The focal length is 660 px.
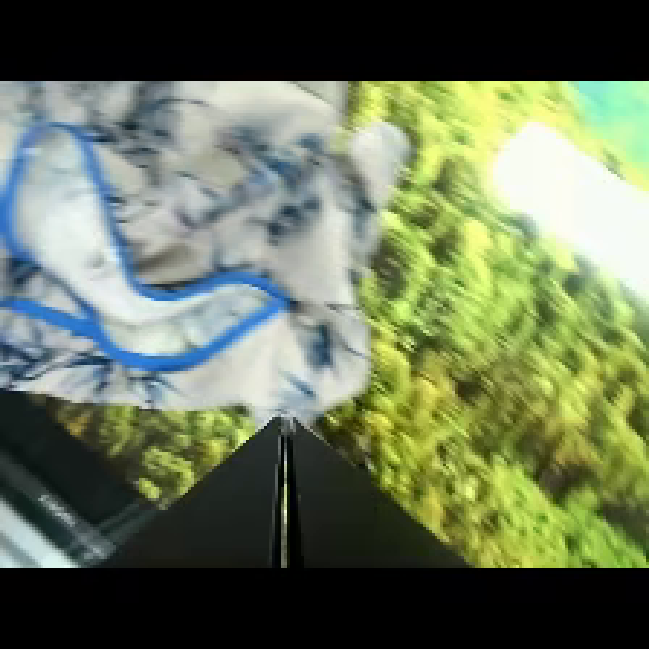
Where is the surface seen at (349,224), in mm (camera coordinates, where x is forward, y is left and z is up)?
(399, -40, 81)

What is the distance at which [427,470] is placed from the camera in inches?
15.59

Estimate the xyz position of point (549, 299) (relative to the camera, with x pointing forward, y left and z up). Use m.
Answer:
(0.384, -0.154, 0.034)

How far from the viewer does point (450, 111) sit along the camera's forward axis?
1.298ft

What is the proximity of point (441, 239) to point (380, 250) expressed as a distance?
0.036 meters

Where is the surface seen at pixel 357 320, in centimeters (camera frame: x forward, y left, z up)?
(40.0, -4.5, 2.3)

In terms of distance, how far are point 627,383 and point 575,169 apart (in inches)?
4.97

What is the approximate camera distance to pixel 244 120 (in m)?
0.404

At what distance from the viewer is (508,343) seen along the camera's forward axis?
0.388 m

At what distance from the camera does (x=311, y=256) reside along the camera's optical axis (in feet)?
1.319

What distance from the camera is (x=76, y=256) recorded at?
412 millimetres

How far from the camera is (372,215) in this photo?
0.399m

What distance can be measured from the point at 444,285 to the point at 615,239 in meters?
0.098

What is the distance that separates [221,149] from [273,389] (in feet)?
0.496

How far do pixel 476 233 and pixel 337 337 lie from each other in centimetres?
10.2

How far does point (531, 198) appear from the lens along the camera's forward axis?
387 mm

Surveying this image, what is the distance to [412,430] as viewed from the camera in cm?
39.7

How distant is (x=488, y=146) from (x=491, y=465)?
18.7 cm
